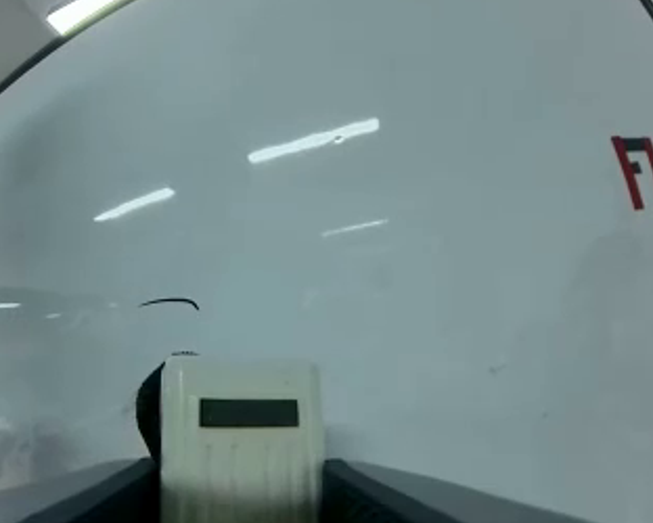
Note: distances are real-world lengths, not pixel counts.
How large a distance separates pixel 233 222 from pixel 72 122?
0.781 feet

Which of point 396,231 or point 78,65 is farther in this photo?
point 78,65

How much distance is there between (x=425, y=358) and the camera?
0.682 feet

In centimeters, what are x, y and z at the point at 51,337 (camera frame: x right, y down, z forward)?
(-26.4, 6.9, 22.5)

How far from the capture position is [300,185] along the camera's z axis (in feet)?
0.762

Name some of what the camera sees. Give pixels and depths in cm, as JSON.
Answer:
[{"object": "eraser", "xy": [239, 517], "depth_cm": 7.2}]

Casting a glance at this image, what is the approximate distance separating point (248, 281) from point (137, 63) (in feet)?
0.858

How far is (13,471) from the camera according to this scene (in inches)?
7.96

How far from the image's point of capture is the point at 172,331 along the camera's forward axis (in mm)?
220

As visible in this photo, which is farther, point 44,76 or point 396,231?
point 44,76

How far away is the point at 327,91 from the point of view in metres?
0.243

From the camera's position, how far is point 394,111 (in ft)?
0.778

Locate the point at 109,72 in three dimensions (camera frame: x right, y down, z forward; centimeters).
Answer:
(-21.5, -21.6, 26.9)

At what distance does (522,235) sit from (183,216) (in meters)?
0.248

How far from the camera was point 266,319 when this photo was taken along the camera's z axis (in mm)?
218

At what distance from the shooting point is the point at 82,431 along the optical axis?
208 millimetres

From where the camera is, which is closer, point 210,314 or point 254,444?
point 254,444

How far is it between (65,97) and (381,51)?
0.337m
